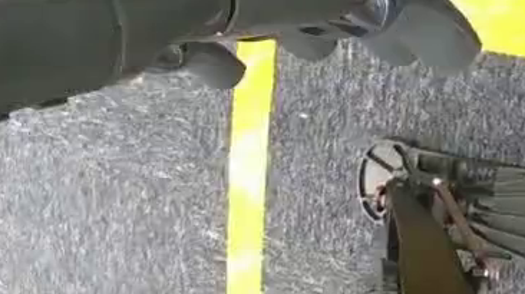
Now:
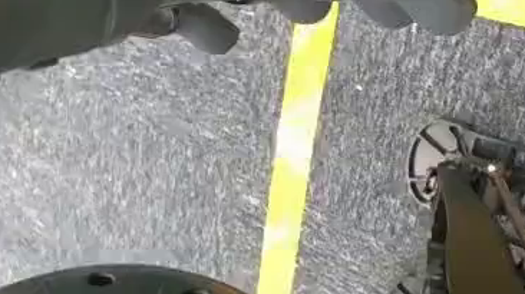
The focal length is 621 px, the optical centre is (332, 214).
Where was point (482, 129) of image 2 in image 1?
[424, 145]
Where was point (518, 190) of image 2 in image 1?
[464, 199]
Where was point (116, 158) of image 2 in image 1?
[71, 206]
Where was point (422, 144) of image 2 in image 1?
[370, 164]
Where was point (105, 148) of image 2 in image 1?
[58, 198]
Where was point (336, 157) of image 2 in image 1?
[289, 184]
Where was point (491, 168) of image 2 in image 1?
[436, 181]
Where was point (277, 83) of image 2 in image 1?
[223, 119]
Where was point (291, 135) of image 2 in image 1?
[243, 168]
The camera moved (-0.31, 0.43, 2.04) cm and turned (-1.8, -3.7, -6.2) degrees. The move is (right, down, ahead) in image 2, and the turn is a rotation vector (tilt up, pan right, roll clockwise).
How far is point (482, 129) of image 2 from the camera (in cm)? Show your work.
In image 1: (424, 145)
Lens distortion: small
With the camera's turn undone = (424, 145) rotated by (1.8, 3.7, 6.2) degrees = (474, 137)
Parallax in x = 474 - 482 = -8 px, too small to triangulate
Depth ~ 55.8 cm
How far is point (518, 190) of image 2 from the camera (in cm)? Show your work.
In image 1: (464, 199)
Lens distortion: small
With the camera's turn undone = (464, 199) rotated by (1.8, 3.7, 6.2) degrees = (509, 196)
Parallax in x = 509 - 518 = -9 px, too small to triangulate
Depth ~ 54.2 cm
